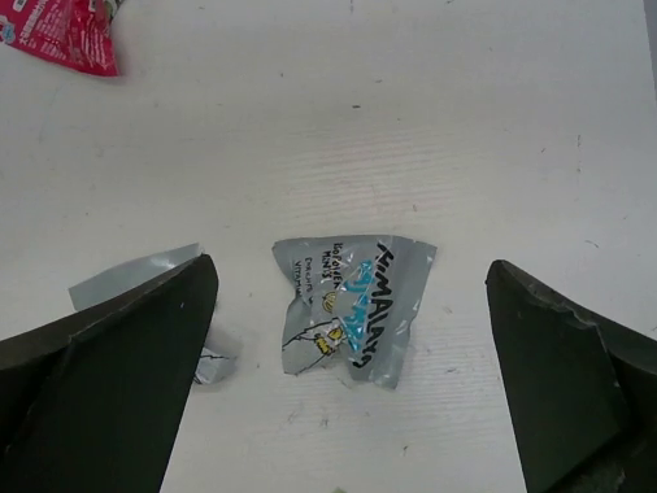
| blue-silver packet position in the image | (352,309) |
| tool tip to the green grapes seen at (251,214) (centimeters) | Not in frame |
